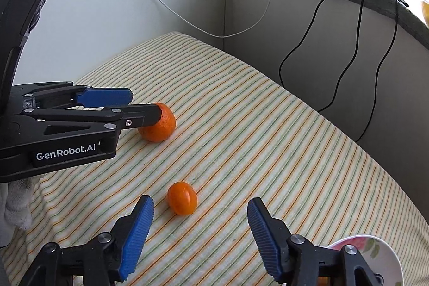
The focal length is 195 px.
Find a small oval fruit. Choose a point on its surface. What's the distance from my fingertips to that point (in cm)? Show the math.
Where the fingertips would meet: pixel (199, 204), depth ≈ 12.9 cm
Small oval fruit: pixel (182, 197), depth ≈ 14.7 cm
Ahead = object depth − fingertip depth = 14.7 − 12.9 = 1.8 cm
Right of the fingertips ≈ -1.3 cm
Down from the fingertips ≈ 0.0 cm
Total distance = √(ahead² + right² + down²) = √(1.8² + (-1.3)² + 0.0²) = 2.2 cm
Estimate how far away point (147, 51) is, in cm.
29.0
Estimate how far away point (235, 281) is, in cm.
12.7
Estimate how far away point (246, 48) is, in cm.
40.9
